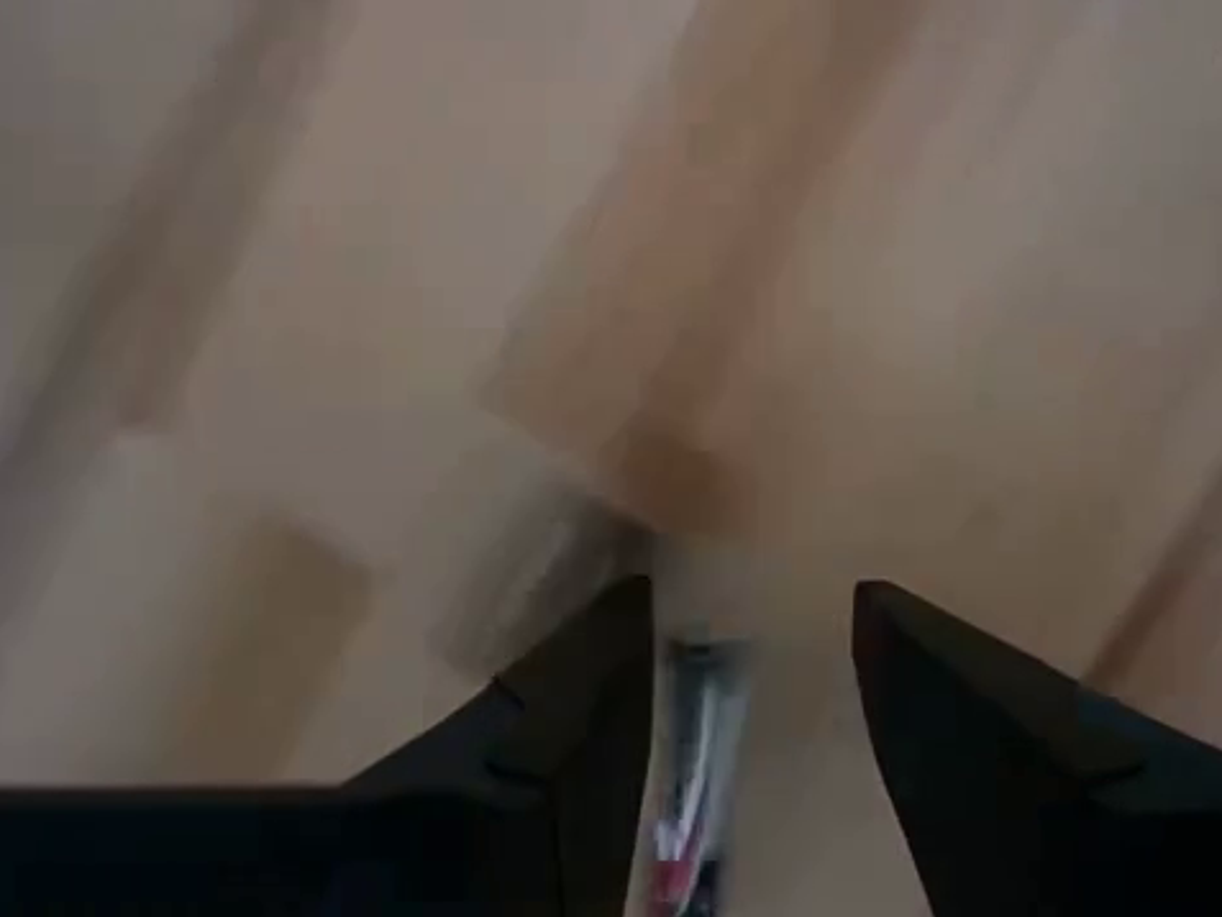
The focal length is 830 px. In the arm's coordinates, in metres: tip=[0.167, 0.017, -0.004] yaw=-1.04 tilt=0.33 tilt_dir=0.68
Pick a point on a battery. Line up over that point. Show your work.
Battery: pixel (690, 744)
Spot straight below the gripper: (749, 607)
Offset right in the picture ~ -0.008 m
Offset up in the picture ~ -0.018 m
Picture right, in the arm's axes = (cos(yaw), sin(yaw)) = (cos(-1.04), sin(-1.04)) = (0.506, -0.862)
Picture up, in the arm's axes = (-sin(yaw), cos(yaw)) = (0.862, 0.506)
Move = offset right * picture right + offset up * picture up = -0.008 * (0.506, -0.862) + (-0.018) * (0.862, 0.506) = (-0.020, -0.002) m
Target = tip + move = (0.167, 0.017) + (-0.020, -0.002) = (0.147, 0.015) m
Distance to move = sqrt((-0.020)**2 + (-0.002)**2) = 0.02010 m
Lined up before moving (within 0.02 m)? 0.02010 >= 0.02, so no
